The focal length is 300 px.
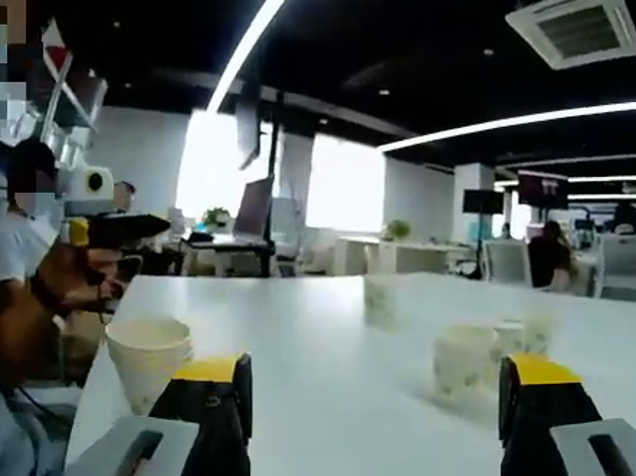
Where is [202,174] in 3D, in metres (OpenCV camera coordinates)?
(-1.947, -1.010, 4.738)

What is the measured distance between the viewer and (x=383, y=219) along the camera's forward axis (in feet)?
20.561

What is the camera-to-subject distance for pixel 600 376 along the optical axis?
0.811ft

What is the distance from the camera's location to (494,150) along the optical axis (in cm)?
532.7

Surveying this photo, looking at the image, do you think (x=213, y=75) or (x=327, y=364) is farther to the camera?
(x=213, y=75)

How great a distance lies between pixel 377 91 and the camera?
3.921 m

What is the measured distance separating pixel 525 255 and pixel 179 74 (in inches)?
178.56

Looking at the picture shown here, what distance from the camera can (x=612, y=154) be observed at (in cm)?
355.3

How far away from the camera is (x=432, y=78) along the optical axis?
3.256m

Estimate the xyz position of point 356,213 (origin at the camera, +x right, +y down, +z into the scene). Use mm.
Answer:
(758, -489, 6039)

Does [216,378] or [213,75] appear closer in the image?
[216,378]

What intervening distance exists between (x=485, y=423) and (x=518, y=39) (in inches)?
127.51

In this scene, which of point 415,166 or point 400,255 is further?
point 415,166

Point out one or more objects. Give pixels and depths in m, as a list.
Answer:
- single cup [382, 301]: 0.568 m

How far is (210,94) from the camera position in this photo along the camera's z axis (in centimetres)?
443.2

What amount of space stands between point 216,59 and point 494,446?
4.172 m

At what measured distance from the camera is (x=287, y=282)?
0.946 m

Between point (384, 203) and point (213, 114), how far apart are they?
382.6 cm
